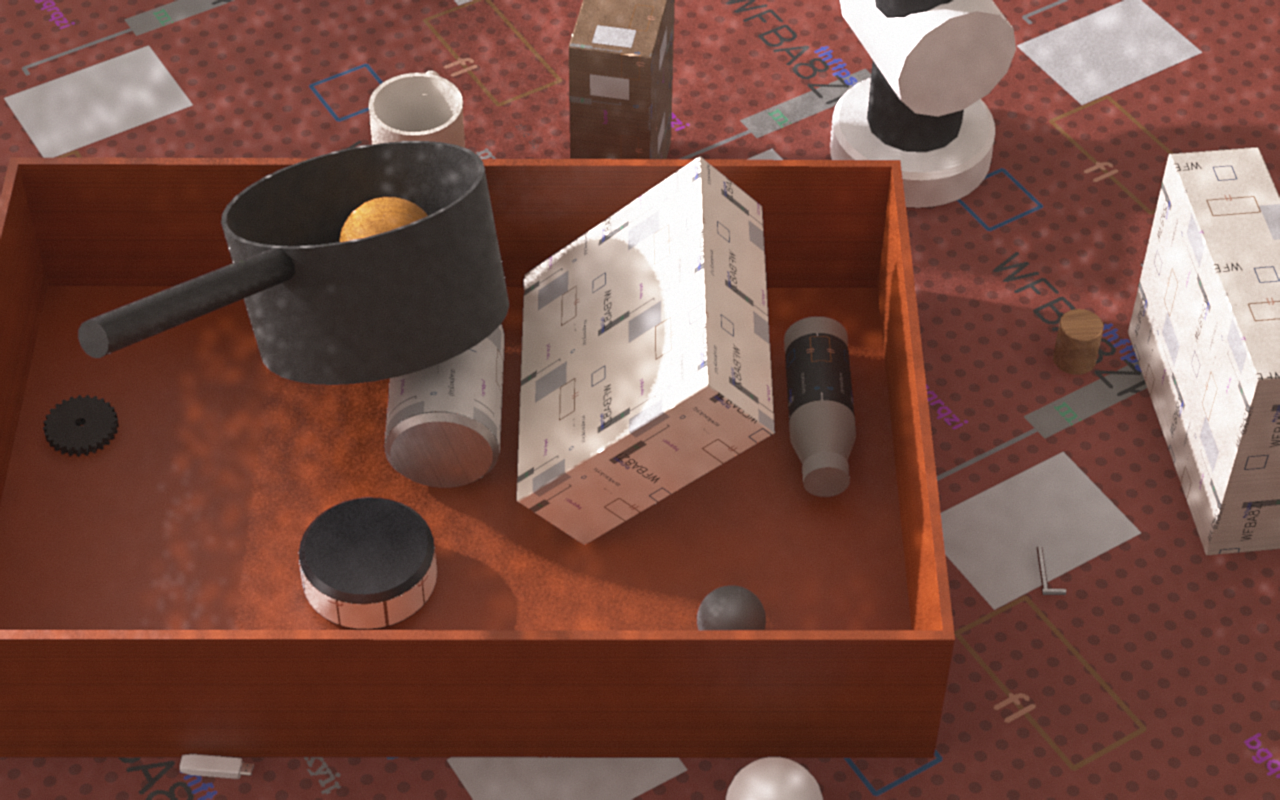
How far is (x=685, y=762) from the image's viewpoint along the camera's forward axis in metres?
1.48

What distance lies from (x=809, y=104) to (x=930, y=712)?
59.6 cm

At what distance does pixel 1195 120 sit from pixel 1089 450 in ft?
1.16

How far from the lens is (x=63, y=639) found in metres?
1.39

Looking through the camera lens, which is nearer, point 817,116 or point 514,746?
point 514,746

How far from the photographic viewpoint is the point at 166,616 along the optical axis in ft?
5.05

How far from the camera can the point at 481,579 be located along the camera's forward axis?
5.126 ft

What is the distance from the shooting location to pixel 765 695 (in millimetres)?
1430

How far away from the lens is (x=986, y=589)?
156.5cm

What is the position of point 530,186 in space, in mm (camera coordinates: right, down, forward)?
(-74, -145, 1664)

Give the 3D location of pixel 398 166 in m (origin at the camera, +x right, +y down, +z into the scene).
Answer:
(-0.161, -0.156, 1.634)

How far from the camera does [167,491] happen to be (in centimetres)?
160.8

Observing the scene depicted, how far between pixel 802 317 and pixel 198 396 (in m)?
0.42

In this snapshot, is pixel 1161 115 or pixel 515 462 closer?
pixel 515 462

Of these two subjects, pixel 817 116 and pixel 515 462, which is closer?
pixel 515 462

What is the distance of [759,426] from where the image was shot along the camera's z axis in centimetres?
149.5

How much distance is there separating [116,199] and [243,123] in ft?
0.67
